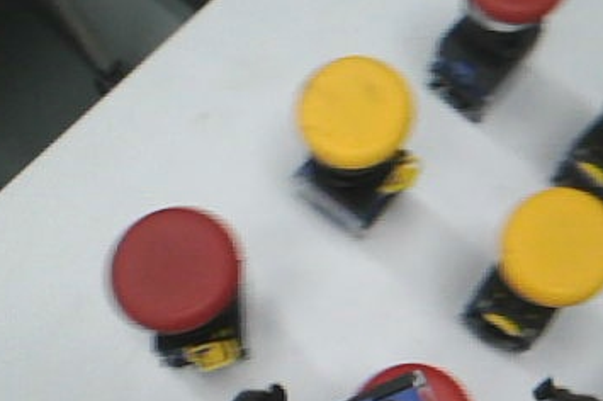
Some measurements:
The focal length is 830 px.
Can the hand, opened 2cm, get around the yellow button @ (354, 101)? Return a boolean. false
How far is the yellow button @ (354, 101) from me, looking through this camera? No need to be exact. I'd say 26cm.
